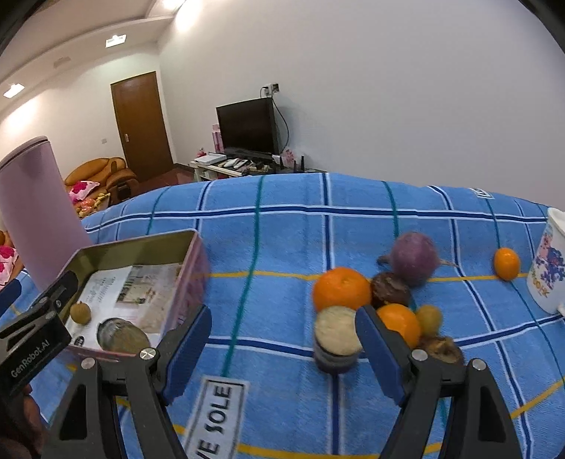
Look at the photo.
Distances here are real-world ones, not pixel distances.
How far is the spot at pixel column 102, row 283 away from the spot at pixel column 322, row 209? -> 30.0 centimeters.
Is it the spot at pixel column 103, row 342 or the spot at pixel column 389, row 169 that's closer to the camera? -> The spot at pixel column 103, row 342.
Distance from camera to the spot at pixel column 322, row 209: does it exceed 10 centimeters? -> Yes.
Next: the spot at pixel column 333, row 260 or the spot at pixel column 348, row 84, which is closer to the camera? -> The spot at pixel column 333, row 260.
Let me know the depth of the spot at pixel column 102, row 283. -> 22.9 centimeters.
